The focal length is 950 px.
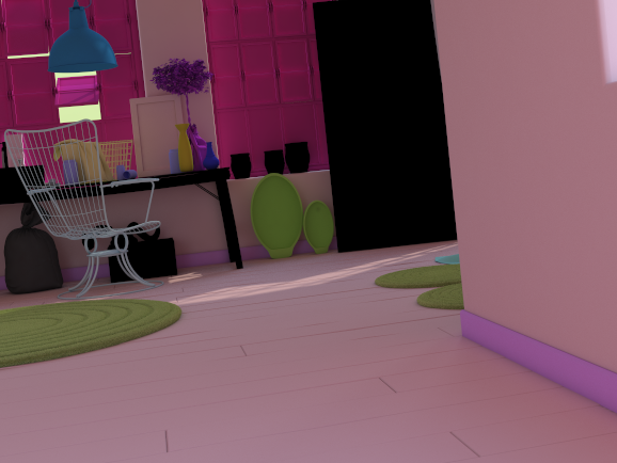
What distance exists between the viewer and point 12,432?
3237 millimetres

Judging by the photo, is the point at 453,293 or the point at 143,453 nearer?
the point at 143,453

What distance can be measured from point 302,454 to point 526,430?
62 cm

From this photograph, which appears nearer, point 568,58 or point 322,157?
point 568,58

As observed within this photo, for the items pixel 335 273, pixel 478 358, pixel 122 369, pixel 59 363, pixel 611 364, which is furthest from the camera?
pixel 335 273

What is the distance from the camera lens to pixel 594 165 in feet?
8.64

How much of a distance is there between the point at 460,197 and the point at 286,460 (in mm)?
1594

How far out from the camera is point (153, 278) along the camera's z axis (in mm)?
7585

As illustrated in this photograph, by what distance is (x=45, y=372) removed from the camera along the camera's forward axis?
421cm

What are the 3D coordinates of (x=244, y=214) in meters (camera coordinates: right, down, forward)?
(-0.55, -0.15, 8.30)

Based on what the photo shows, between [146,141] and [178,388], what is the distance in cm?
473

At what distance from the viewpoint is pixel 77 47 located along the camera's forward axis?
7.16 m

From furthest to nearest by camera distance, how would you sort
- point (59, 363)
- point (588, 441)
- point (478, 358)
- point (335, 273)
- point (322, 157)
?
point (322, 157) → point (335, 273) → point (59, 363) → point (478, 358) → point (588, 441)

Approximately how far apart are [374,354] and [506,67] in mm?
1292

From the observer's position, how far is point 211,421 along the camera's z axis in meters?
3.08

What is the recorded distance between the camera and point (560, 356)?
9.82 ft

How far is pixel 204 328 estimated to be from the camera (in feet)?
16.1

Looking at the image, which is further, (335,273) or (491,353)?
(335,273)

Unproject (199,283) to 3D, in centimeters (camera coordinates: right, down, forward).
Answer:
(-79, 37, 694)

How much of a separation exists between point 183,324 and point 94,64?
3292mm

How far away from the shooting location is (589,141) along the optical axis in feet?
8.66

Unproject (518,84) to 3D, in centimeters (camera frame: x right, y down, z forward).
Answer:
(70, -49, 310)

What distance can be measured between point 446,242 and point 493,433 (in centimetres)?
537
